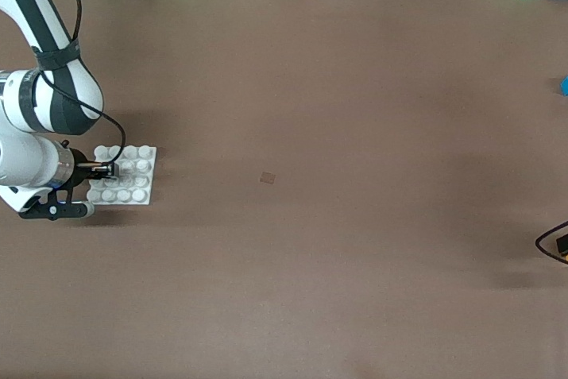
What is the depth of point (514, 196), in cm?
109.8
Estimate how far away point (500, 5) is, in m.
1.249
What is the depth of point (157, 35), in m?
1.225
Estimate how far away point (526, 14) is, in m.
1.237
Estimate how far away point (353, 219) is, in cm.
107.9
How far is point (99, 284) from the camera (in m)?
1.039
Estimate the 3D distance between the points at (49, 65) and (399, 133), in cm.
68.0
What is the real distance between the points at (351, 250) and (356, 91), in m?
0.364
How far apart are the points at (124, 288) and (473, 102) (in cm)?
83.8
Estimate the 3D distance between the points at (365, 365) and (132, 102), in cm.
75.8
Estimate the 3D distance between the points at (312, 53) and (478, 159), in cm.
44.9
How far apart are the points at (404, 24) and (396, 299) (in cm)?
63.7
